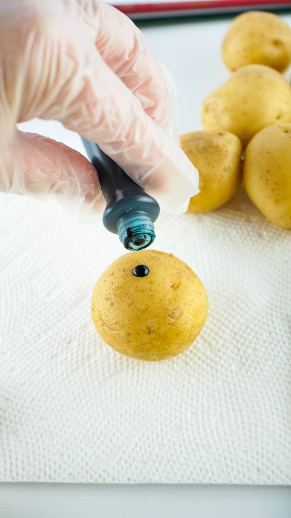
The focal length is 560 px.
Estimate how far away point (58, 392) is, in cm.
23.8
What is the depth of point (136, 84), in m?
0.226
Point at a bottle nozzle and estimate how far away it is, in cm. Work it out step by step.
Location: (135, 231)
Edge pixels: (130, 213), (142, 249)
Apparent size = √((142 − 130)² + (249 − 213)²) = 38 px
Physical size ≈ 1.4 cm
Distance from the camera = focal length × physical size / apparent size = 560 × 1.4 / 38 = 20.6 cm
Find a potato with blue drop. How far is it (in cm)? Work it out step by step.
Location: (149, 305)
Edge pixels: (92, 301), (207, 310)
Apparent size = √((207 − 92)² + (310 − 301)²) = 115 px
Physical size ≈ 4.7 cm
Distance from the camera = focal length × physical size / apparent size = 560 × 4.7 / 115 = 22.9 cm
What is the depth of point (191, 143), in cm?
28.2
